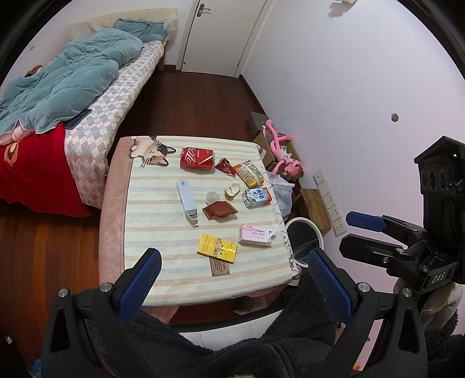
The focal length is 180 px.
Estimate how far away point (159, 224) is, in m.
0.455
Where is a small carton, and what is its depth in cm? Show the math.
Position in the image: (249, 234)
Endpoints: (238, 233), (272, 237)
Size in pixels = sqrt((272 - 238)^2 + (237 - 233)^2) = 34 px
Physical size: about 10.0 cm
Depth = focal length * physical size / size in pixels = 180 * 10.0 / 34 = 52.9 cm
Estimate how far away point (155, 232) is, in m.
0.440
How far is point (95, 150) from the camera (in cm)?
46.8
